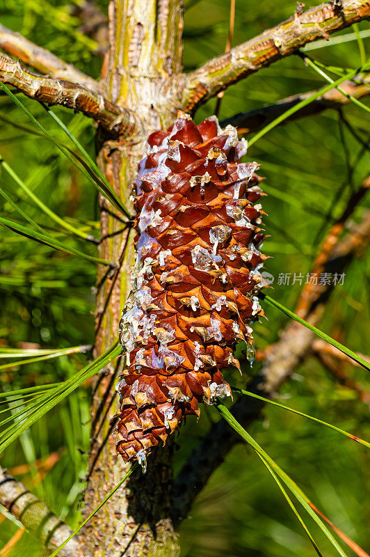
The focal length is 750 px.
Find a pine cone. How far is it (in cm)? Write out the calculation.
Position in the image: (186, 280)
Edge pixels: (145, 464), (214, 118)
Apparent span = √((214 − 145)² + (464 − 118)²) = 353 px
Actual span ≈ 14.5 cm
Distance from the camera = focal length × actual span ÷ apparent span = 750 × 14.5 ÷ 353 = 30.8 cm
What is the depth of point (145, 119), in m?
0.372
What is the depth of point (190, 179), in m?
0.312
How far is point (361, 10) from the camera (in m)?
0.336
